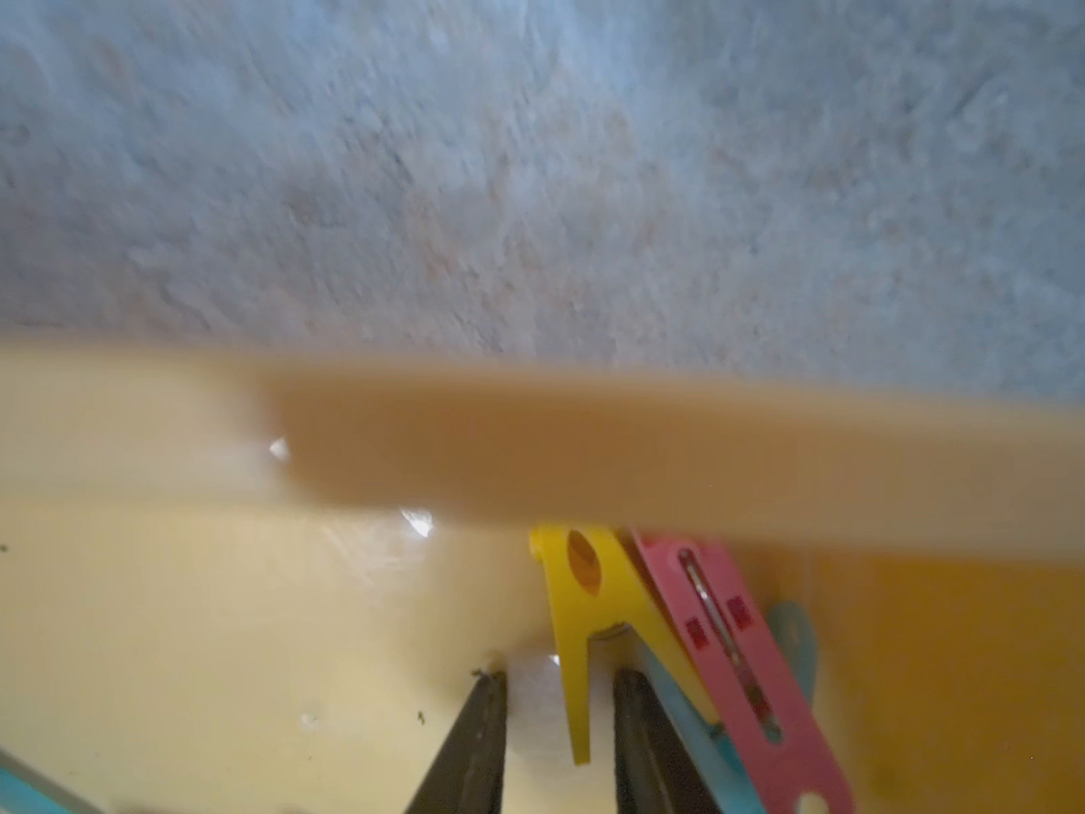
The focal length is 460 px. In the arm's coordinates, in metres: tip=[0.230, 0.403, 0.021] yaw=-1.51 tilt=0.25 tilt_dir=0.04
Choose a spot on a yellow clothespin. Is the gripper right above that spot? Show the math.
Yellow clothespin: pixel (591, 600)
Where the gripper would land: (564, 688)
Gap right in the picture ≈ 0.005 m
Gap up in the picture ≈ 0.024 m
Picture right, in the arm's axes = (cos(yaw), sin(yaw)) = (cos(-1.51), sin(-1.51)) = (0.061, -0.998)
Picture up, in the arm's axes = (-sin(yaw), cos(yaw)) = (0.998, 0.061)
Move = gap right · picture right + gap up · picture up = 0.005 · (0.061, -0.998) + 0.024 · (0.998, 0.061) = (0.024, -0.004) m
Target = tip + move = (0.230, 0.403) + (0.024, -0.004) = (0.254, 0.399) m
Length of the move = √(0.024² + (-0.004)²) = 0.024 m
Lined up (within 0.02 m)? 0.024 ≥ 0.02, so no
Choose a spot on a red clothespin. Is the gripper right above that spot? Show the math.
Red clothespin: pixel (732, 635)
Where the gripper would land: (564, 688)
Gap right in the picture ≈ 0.028 m
Gap up in the picture ≈ 0.022 m
Picture right, in the arm's axes = (cos(yaw), sin(yaw)) = (cos(-1.51), sin(-1.51)) = (0.061, -0.998)
Picture up, in the arm's axes = (-sin(yaw), cos(yaw)) = (0.998, 0.061)
Move = gap right · picture right + gap up · picture up = 0.028 · (0.061, -0.998) + 0.022 · (0.998, 0.061) = (0.024, -0.027) m
Target = tip + move = (0.230, 0.403) + (0.024, -0.027) = (0.254, 0.376) m
Length of the move = √(0.024² + (-0.027)²) = 0.036 m
Lined up (within 0.02 m)? 0.036 ≥ 0.02, so no
